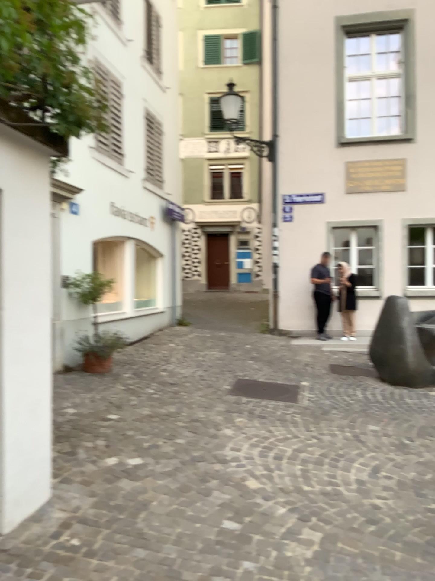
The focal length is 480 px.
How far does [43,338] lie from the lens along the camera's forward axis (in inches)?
110

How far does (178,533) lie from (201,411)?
2.19m

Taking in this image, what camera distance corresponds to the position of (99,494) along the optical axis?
9.84ft

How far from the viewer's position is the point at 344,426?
475 centimetres

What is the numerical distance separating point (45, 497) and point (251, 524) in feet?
4.04

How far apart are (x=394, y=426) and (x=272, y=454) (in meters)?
1.65

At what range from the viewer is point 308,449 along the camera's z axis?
4.09m

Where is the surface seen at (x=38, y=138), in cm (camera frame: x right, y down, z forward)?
(-102, -85, 272)

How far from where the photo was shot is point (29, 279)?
8.87 ft

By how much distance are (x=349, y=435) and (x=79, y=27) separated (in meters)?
3.92

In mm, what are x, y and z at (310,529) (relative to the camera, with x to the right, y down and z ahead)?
(543, 1413, 2830)

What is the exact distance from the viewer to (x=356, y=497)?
3.32 metres

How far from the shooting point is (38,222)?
2.76 m

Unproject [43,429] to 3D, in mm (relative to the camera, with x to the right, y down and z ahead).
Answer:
(-1034, 825, 2828)

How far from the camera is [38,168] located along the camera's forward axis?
2.76 meters

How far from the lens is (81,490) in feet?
9.96

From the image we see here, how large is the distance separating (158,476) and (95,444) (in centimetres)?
73
